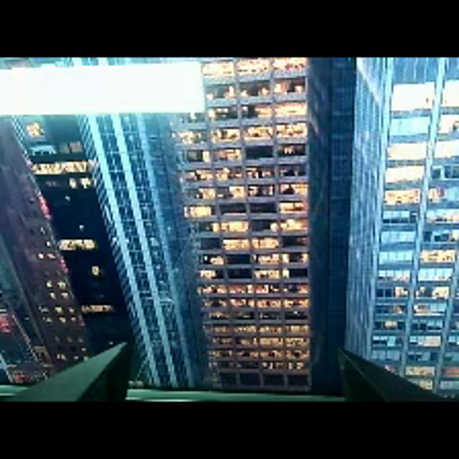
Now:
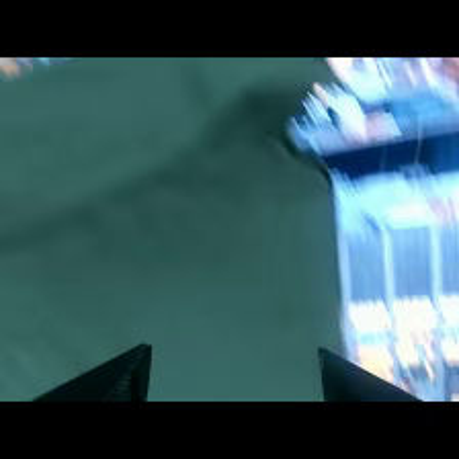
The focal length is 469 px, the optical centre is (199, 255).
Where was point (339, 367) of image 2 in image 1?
on the gripper
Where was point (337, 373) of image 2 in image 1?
on the gripper
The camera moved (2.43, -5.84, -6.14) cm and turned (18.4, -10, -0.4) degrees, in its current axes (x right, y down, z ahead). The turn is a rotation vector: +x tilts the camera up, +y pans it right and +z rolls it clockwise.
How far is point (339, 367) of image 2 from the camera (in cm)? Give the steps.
Match in image 1: it moves with the camera, so can't triangulate
Depth ≈ 14.2 cm
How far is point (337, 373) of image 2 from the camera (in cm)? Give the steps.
Match in image 1: it moves with the camera, so can't triangulate
Depth ≈ 14.0 cm
